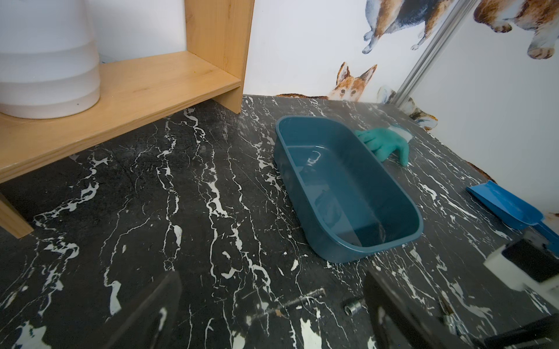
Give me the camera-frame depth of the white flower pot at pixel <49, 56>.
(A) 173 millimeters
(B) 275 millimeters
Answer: A
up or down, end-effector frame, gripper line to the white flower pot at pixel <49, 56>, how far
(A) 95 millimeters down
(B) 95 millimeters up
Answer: B
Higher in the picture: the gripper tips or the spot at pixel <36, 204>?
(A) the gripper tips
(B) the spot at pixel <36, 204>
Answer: B
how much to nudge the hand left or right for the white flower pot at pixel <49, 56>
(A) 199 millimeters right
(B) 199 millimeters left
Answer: B
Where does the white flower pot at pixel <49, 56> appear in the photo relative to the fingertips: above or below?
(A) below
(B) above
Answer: B
